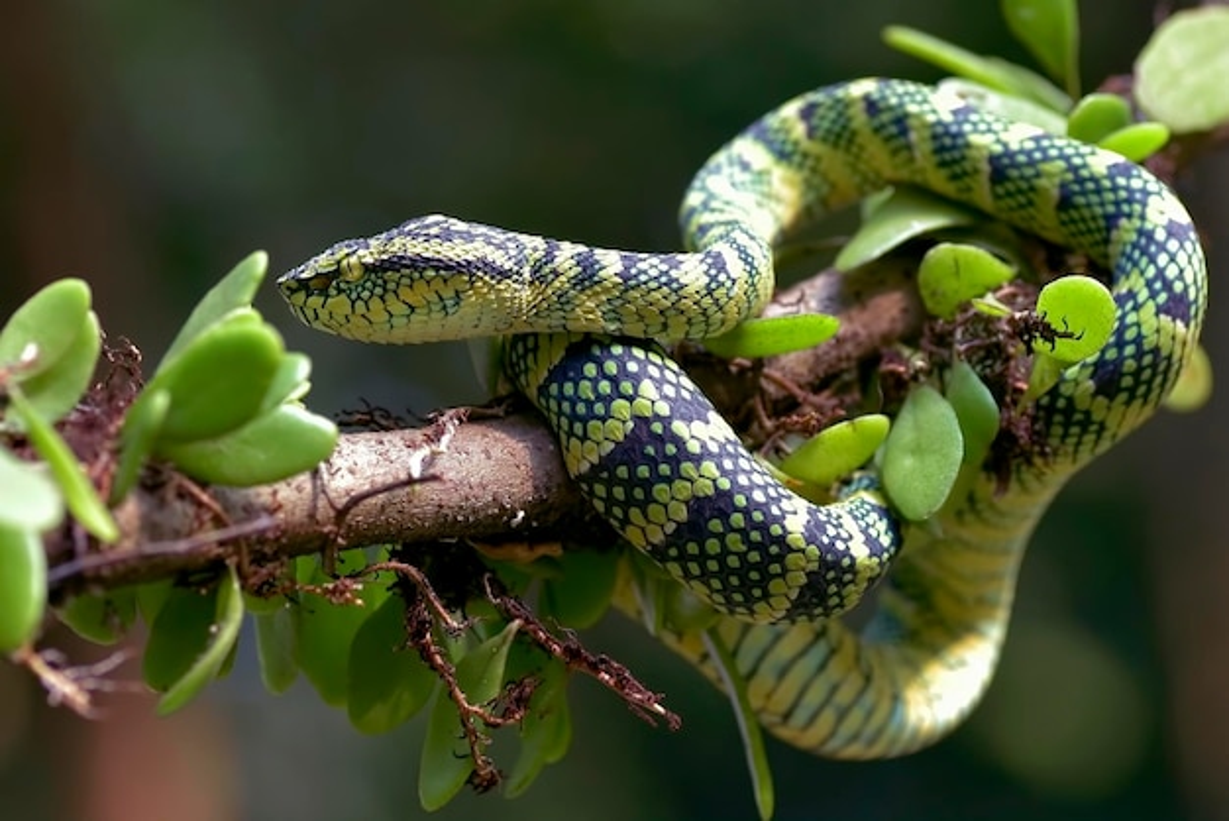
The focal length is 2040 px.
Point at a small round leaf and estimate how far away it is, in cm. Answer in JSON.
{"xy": [258, 448], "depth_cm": 33.6}
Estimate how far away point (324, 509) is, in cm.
36.0
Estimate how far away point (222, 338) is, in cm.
32.4
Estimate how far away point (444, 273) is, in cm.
40.7
